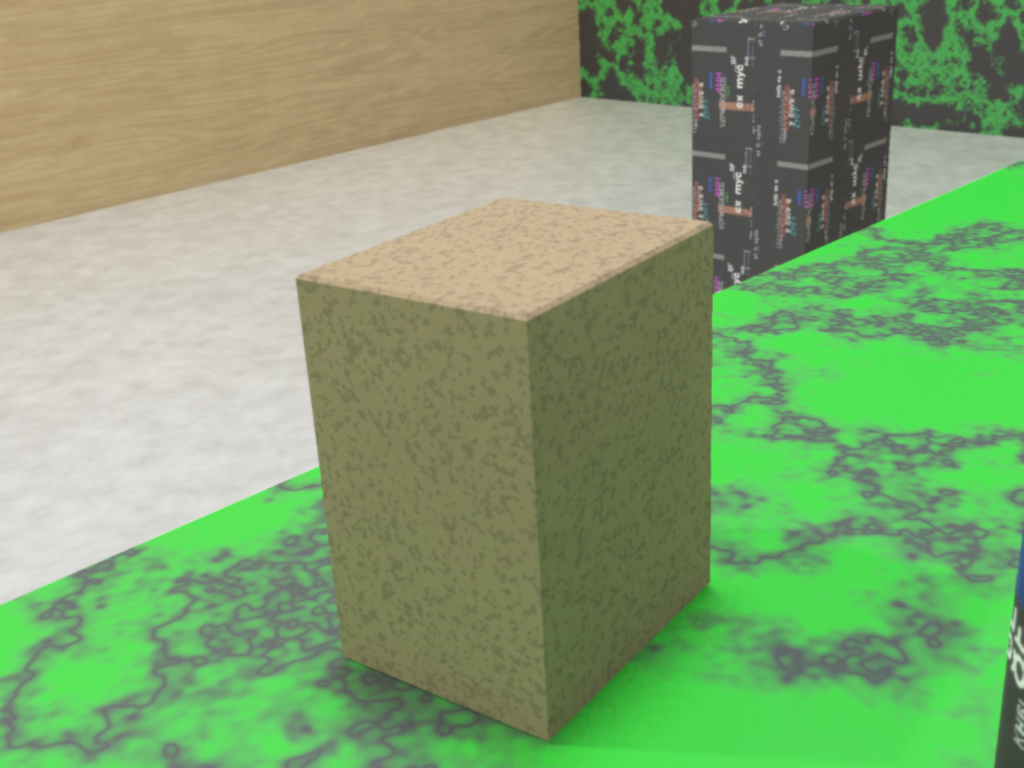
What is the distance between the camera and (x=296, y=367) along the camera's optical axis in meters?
2.241

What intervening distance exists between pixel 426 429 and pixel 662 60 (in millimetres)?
4560

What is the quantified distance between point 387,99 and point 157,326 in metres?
1.919

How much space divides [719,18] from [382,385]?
66.47 inches

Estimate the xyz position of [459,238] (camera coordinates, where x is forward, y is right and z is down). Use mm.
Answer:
(252, -11, -30)

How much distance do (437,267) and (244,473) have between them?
1657mm

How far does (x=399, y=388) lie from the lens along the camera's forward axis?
22.8 centimetres

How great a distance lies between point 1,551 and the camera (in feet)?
5.417

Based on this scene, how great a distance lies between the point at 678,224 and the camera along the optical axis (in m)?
0.253

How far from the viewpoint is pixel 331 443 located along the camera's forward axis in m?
0.245

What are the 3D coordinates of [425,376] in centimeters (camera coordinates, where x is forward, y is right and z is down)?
(22.3, -1.6, -0.1)

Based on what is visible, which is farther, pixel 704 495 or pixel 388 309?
pixel 704 495

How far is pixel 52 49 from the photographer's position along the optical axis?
10.857 feet

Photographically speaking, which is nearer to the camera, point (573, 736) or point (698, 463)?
point (573, 736)

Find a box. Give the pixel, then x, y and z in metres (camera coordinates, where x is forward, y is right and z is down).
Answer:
(515, 448), at (0.216, 0.001, 0.011)

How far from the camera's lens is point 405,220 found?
320.8cm

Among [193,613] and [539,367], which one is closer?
[539,367]

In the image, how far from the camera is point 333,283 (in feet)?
0.753
